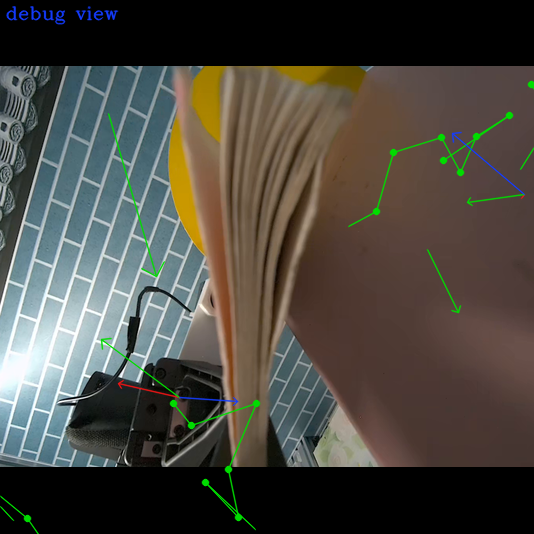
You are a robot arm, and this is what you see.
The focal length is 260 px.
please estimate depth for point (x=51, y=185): 49.1cm
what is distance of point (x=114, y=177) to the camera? 51.5cm
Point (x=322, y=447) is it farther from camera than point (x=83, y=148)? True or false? true
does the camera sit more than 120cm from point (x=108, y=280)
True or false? false
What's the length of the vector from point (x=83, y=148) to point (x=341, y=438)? 81.9cm
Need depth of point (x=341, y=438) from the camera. 64.1cm
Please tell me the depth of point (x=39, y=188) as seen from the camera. 48.6cm
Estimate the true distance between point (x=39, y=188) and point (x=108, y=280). 21.1cm
